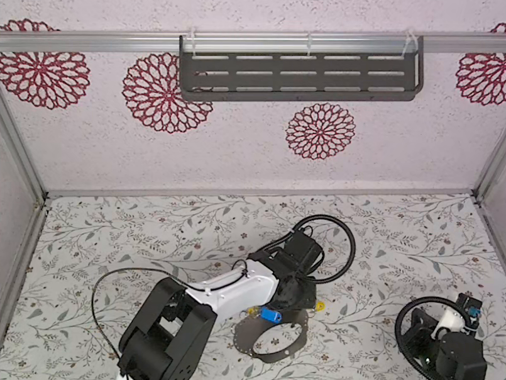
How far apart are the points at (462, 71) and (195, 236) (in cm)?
70.9
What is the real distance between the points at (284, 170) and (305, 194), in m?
0.086
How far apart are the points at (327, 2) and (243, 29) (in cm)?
17.1
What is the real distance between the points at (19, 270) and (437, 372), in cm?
95.1
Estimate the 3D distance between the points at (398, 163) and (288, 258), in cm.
55.9
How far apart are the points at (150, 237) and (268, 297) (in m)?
0.489
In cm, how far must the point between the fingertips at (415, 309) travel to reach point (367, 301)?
14.7
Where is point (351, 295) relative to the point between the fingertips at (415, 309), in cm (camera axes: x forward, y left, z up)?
14.7, 8.8, 1.0
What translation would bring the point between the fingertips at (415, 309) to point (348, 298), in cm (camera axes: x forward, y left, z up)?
14.4, 9.5, 0.3
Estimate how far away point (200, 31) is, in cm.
94.4
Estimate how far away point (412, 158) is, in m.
1.216
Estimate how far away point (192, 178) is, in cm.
125.5
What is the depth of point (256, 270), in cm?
73.6
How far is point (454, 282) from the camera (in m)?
1.063
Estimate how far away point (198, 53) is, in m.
0.945
